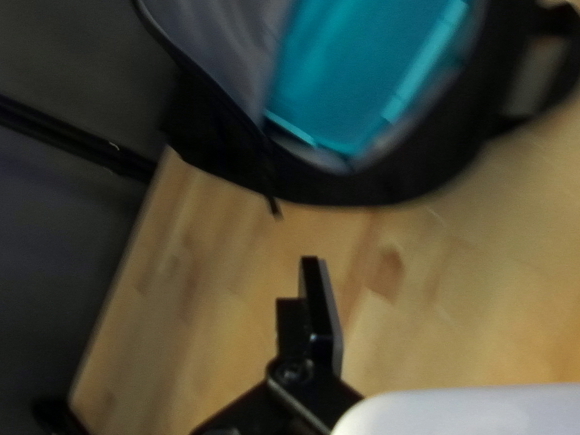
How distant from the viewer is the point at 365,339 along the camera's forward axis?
48.2 cm

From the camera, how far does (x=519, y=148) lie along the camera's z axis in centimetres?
44.8

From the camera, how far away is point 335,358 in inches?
4.33

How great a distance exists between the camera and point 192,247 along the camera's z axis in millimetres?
658

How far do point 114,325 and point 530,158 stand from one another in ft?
1.868

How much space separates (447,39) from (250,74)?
0.174m

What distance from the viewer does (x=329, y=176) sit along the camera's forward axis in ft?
1.527

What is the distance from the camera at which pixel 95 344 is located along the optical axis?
72.7 centimetres

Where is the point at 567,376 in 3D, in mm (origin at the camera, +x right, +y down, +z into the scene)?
(203, 117, 382)

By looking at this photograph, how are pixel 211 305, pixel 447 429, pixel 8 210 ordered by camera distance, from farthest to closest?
pixel 8 210 → pixel 211 305 → pixel 447 429

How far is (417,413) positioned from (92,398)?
2.402ft

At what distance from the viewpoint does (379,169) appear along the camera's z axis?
43.9 centimetres

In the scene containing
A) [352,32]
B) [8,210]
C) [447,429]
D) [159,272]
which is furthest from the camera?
[8,210]

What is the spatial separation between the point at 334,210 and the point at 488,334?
0.196 meters

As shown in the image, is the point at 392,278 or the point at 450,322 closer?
the point at 450,322

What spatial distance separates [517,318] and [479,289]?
37 mm

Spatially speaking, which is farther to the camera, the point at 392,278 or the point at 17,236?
the point at 17,236

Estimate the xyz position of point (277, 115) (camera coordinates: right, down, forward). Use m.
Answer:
(-0.013, -0.097, 0.483)

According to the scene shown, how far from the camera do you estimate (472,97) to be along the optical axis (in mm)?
420

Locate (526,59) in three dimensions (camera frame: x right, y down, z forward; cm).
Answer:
(20.6, -13.9, 46.5)

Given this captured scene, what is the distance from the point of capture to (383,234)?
50.1cm

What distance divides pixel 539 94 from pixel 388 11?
0.480ft

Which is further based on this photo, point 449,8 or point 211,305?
point 211,305
